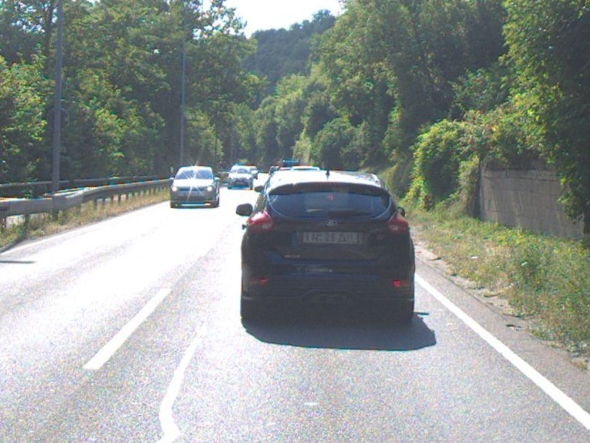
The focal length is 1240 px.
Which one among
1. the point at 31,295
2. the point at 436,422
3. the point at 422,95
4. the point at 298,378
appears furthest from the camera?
the point at 422,95

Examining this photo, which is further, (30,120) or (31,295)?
(30,120)

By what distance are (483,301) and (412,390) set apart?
596cm

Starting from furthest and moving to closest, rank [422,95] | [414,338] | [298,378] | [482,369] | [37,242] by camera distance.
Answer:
[422,95] > [37,242] > [414,338] > [482,369] > [298,378]

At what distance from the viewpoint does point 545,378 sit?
9.22m

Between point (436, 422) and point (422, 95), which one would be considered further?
point (422, 95)

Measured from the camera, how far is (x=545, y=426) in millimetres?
7451

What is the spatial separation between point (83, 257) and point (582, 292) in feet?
34.9

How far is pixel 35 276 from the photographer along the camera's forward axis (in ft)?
56.7

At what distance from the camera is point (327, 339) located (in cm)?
1111

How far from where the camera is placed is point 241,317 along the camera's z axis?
12816 millimetres

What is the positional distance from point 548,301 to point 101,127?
151 feet

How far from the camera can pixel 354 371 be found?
9.32 meters

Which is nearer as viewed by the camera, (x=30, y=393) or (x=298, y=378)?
(x=30, y=393)

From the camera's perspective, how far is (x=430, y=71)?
56.2 metres

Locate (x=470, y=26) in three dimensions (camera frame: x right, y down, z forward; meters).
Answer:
(7.88, -8.32, 55.11)

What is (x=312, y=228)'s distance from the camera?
11.9 metres

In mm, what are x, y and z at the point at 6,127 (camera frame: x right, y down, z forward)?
(-8714, -2692, 37549)

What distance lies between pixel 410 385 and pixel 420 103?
46.4 m

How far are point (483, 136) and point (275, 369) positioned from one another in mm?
21851

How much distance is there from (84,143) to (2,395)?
146 ft

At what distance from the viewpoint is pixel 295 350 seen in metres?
10.4

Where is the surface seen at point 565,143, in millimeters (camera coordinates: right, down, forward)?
(4451, -1215, 20205)
